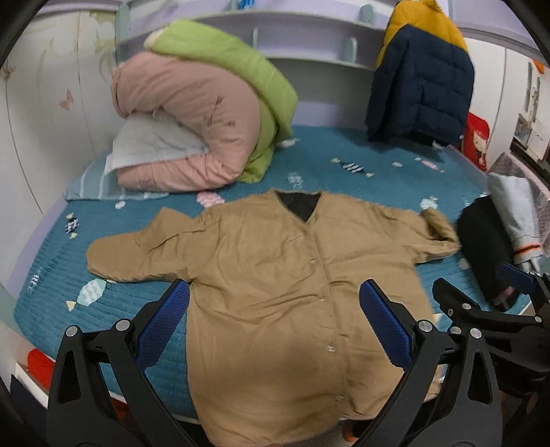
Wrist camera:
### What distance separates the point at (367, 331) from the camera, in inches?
10.7

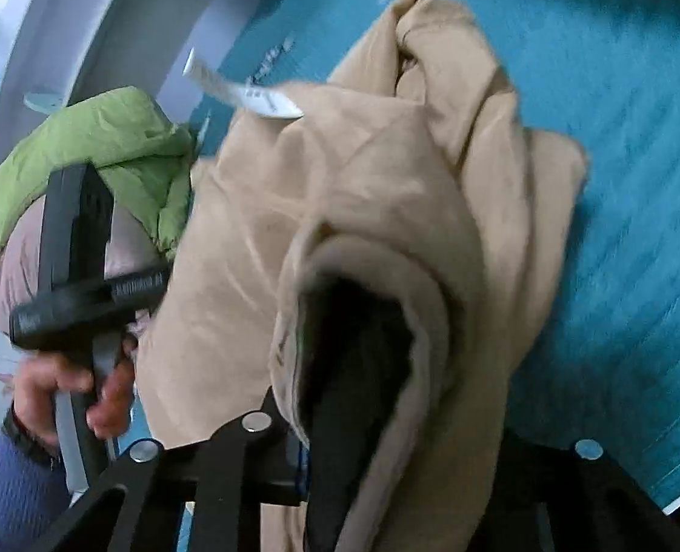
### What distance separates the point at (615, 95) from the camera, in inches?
6.1

